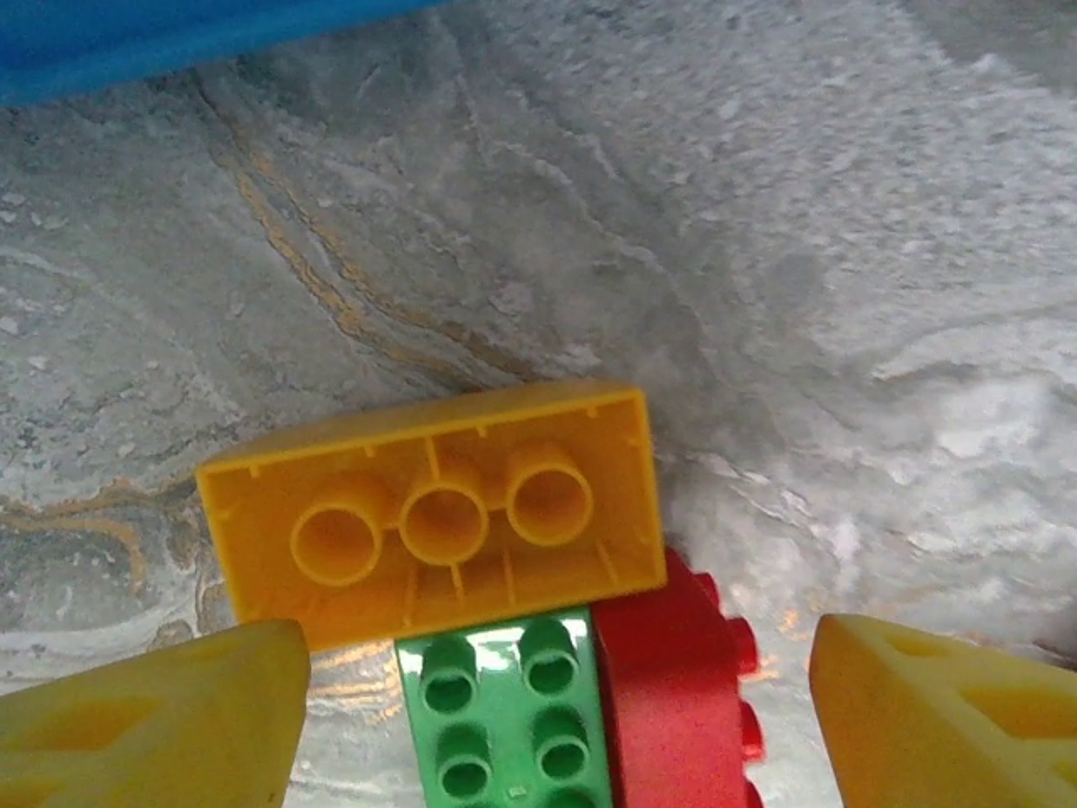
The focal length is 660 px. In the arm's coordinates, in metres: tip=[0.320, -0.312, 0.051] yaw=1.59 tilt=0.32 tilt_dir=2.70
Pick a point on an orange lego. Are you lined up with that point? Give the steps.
Orange lego: pixel (473, 509)
Spot straight below the gripper: (547, 622)
Error right in the picture ≈ -0.011 m
Error up in the picture ≈ 0.018 m
Picture right, in the arm's axes = (cos(yaw), sin(yaw)) = (cos(1.59), sin(1.59)) = (-0.019, 1.000)
Picture up, in the arm's axes = (-sin(yaw), cos(yaw)) = (-1.000, -0.019)
Move = error right · picture right + error up · picture up = -0.011 · (-0.019, 1.000) + 0.018 · (-1.000, -0.019) = (-0.018, -0.011) m
Target = tip + move = (0.320, -0.312) + (-0.018, -0.011) = (0.302, -0.323) m
Length of the move = √((-0.018)² + (-0.011)²) = 0.021 m
Lined up (within 0.02 m)? 0.021 ≥ 0.02, so no
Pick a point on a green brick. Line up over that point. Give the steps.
Green brick: pixel (502, 694)
Spot straight below the gripper: (547, 622)
Error right in the picture ≈ -0.007 m
Error up in the picture ≈ -0.013 m
Picture right, in the arm's axes = (cos(yaw), sin(yaw)) = (cos(1.59), sin(1.59)) = (-0.019, 1.000)
Picture up, in the arm's axes = (-sin(yaw), cos(yaw)) = (-1.000, -0.019)
Move = error right · picture right + error up · picture up = -0.007 · (-0.019, 1.000) + (-0.013) · (-1.000, -0.019) = (0.013, -0.007) m
Target = tip + move = (0.320, -0.312) + (0.013, -0.007) = (0.333, -0.319) m
Length of the move = √(0.013² + (-0.007)²) = 0.015 m
Lined up to begin with (within 0.02 m)? 0.015 < 0.02, so yes
